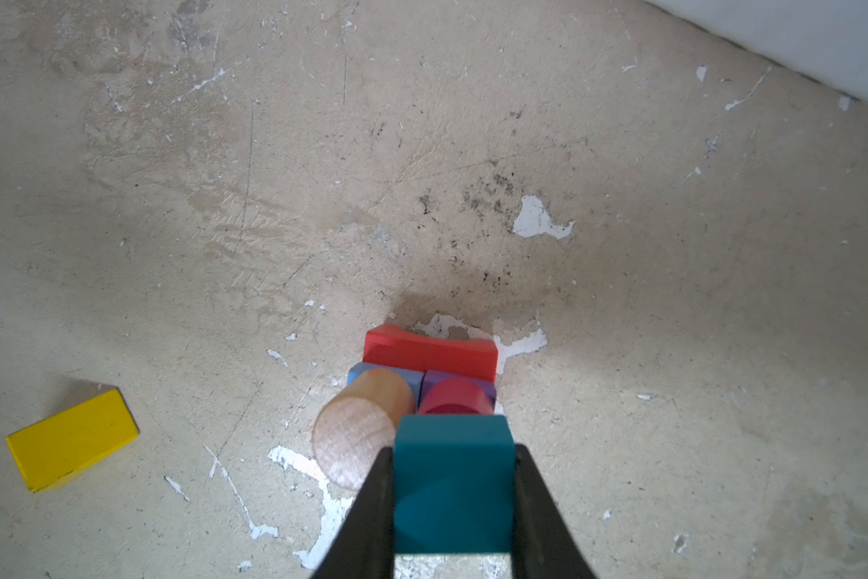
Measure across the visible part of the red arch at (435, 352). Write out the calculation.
Real size ≈ 6.0 cm
Edges: (365, 342), (497, 362)
Apparent size = √((497 − 365)² + (362 − 342)²) = 134 px
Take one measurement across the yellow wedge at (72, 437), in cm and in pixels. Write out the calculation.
Real size ≈ 3.1 cm
Edges: (59, 412), (89, 468)
Apparent size = √((89 − 59)² + (468 − 412)²) = 64 px
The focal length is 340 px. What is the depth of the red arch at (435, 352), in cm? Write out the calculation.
Depth = focal length × real size / apparent size = 340 × 6.0 / 134 = 15.2 cm
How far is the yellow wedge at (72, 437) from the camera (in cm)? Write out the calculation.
Depth = focal length × real size / apparent size = 340 × 3.1 / 64 = 16.5 cm
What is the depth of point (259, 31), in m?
0.191
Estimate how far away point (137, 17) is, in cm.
19.5
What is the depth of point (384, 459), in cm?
8.7
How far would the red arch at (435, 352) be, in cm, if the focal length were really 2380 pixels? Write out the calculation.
Depth = focal length × real size / apparent size = 2380 × 6.0 / 134 = 106.6 cm
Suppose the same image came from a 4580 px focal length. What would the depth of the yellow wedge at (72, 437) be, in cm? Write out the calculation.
Depth = focal length × real size / apparent size = 4580 × 3.1 / 64 = 221.8 cm
